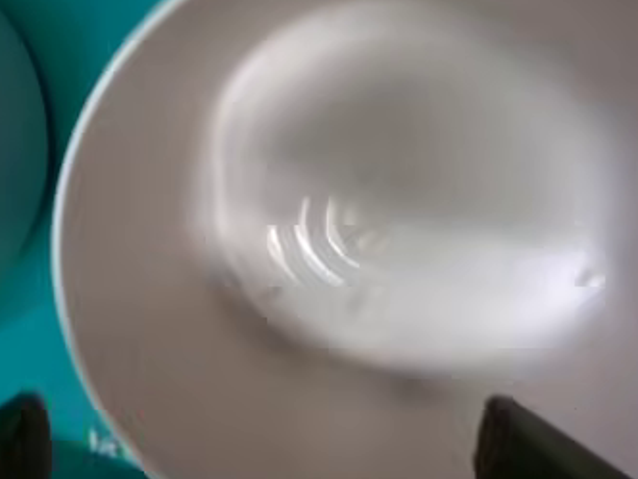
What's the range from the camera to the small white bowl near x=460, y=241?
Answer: Close to 0.141 m.
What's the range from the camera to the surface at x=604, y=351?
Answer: Close to 0.135 m.
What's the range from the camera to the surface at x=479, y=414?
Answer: Close to 0.145 m.
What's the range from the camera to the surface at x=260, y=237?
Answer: Close to 0.142 m.
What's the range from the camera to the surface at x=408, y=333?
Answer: Close to 0.146 m.
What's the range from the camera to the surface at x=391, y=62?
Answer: Close to 0.130 m.
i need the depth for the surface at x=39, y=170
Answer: Close to 0.152 m.
